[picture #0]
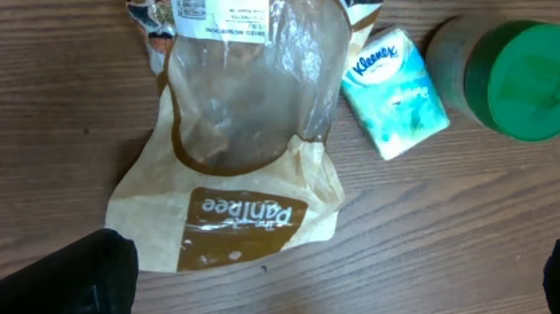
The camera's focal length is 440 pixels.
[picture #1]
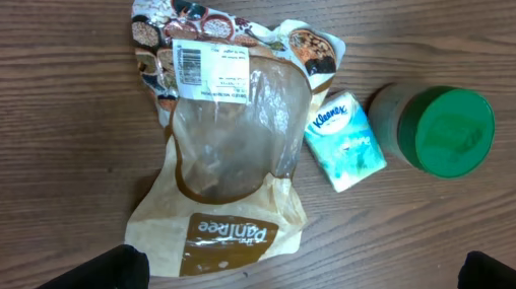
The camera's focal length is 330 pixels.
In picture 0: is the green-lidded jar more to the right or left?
right
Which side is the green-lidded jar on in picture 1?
right
